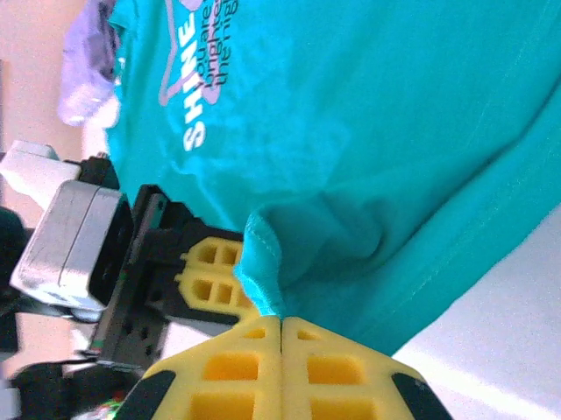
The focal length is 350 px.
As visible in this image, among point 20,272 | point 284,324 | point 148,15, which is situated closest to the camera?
point 284,324

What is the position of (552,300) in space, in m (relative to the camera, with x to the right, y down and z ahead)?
(0.113, 0.037, 0.140)

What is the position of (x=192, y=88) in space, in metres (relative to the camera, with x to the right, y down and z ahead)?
(-0.091, -0.128, 0.362)

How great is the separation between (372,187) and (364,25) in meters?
0.102

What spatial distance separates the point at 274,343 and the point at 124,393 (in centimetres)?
55.4

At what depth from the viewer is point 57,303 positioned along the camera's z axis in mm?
151

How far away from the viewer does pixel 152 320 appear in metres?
0.188

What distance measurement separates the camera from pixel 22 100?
676 millimetres

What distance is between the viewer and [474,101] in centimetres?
17.1

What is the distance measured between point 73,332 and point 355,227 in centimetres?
80.1

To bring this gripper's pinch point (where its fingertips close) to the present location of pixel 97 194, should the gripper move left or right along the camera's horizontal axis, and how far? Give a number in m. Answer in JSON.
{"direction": "left", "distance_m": 0.076}

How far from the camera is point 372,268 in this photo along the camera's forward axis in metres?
0.205

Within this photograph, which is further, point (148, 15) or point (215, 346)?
point (148, 15)

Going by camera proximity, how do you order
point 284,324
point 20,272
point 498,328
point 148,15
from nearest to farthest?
point 284,324, point 20,272, point 498,328, point 148,15

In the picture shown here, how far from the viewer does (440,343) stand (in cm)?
17.4

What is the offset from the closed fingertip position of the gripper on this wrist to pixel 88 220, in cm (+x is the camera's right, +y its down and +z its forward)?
(-7.7, -2.9, 4.3)

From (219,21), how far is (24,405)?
0.506 metres

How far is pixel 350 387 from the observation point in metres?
0.059

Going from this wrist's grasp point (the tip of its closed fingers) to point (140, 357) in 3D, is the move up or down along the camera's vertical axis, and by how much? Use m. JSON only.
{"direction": "down", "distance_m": 0.045}

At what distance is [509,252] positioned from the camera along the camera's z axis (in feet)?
0.515

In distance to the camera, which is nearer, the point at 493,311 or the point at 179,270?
the point at 493,311

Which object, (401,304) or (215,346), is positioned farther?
(401,304)

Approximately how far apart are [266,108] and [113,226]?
174 mm

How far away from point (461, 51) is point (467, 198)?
7.5 centimetres

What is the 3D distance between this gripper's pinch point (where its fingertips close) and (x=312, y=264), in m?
0.113

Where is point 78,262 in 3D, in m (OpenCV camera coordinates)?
(-0.077, 0.020, 0.132)

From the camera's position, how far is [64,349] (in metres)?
0.758
